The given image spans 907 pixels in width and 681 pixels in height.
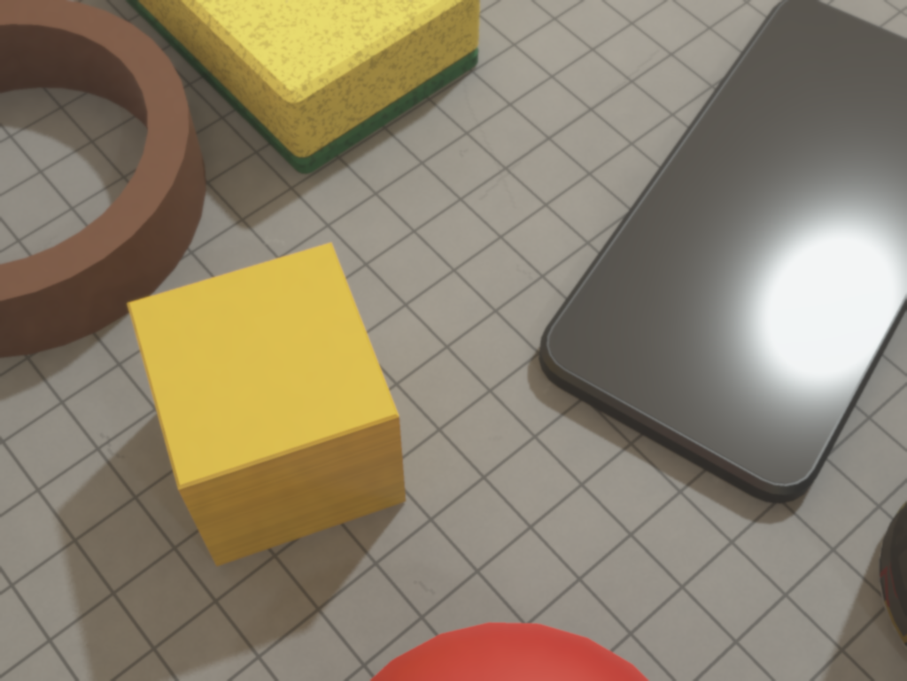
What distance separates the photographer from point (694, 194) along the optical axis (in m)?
0.299

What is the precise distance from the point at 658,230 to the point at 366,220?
0.244 feet

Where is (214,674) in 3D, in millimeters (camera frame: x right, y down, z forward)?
(-50, 69, 246)

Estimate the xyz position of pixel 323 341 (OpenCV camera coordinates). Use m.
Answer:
(-0.026, 0.000, 0.235)

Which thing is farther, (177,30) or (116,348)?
(177,30)

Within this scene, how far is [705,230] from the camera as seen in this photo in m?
0.293

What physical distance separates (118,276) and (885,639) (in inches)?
7.47

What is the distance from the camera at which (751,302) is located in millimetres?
282

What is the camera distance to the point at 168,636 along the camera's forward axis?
0.819 feet

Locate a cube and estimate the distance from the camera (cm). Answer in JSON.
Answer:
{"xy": [270, 403], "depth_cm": 22.8}

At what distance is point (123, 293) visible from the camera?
0.928 feet

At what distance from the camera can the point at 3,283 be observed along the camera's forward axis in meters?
0.265

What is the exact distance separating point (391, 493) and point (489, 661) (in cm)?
7.4

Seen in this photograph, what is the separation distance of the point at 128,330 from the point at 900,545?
7.17 inches

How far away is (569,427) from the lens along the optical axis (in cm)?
27.5

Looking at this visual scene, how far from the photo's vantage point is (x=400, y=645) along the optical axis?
0.249 meters

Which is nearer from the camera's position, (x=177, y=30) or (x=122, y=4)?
(x=177, y=30)

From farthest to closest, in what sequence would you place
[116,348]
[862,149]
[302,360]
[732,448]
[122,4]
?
[122,4]
[862,149]
[116,348]
[732,448]
[302,360]
